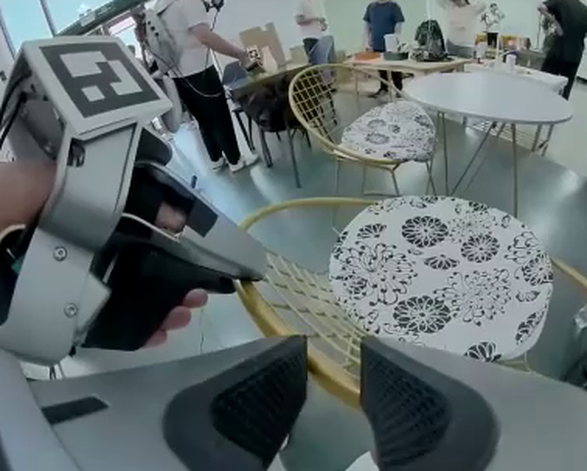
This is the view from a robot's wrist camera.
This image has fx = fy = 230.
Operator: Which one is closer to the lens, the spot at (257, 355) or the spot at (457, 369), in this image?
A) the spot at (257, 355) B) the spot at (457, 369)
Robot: B)
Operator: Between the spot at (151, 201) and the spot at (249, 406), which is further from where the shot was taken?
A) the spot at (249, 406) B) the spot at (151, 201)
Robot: B)
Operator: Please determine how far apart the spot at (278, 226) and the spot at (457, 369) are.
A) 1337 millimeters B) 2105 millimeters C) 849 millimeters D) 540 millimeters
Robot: A)
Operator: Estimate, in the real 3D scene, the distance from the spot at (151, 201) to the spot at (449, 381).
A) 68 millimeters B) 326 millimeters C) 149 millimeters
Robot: C)
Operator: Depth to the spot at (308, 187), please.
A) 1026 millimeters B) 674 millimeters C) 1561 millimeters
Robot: C)
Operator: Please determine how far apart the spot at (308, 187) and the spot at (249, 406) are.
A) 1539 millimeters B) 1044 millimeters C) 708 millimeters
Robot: A)
